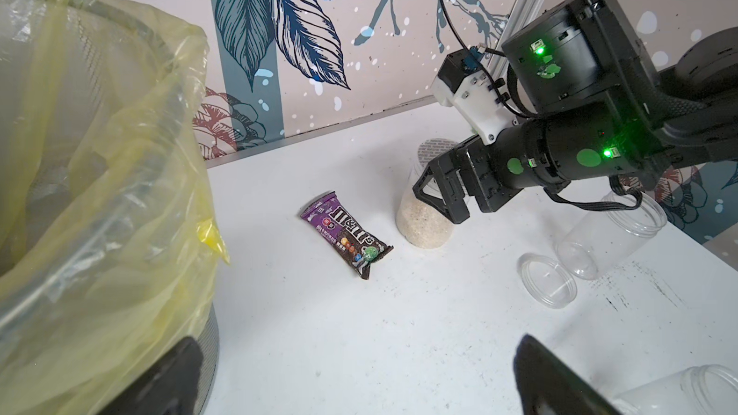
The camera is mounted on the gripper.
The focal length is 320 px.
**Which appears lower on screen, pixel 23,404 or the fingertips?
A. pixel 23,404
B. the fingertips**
A. pixel 23,404

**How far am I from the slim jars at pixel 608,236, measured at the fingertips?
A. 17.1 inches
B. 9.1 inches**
A. 17.1 inches

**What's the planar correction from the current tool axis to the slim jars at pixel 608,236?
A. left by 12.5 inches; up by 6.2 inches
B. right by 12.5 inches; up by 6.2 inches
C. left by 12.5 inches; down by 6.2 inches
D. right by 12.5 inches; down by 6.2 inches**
D. right by 12.5 inches; down by 6.2 inches

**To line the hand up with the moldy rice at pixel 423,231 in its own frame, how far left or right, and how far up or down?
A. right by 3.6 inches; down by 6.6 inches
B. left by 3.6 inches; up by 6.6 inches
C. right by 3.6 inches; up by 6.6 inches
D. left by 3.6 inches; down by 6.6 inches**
A. right by 3.6 inches; down by 6.6 inches

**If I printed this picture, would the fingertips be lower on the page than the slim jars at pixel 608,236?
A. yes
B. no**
A. yes

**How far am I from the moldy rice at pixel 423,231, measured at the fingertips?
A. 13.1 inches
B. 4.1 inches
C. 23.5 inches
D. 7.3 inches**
A. 13.1 inches

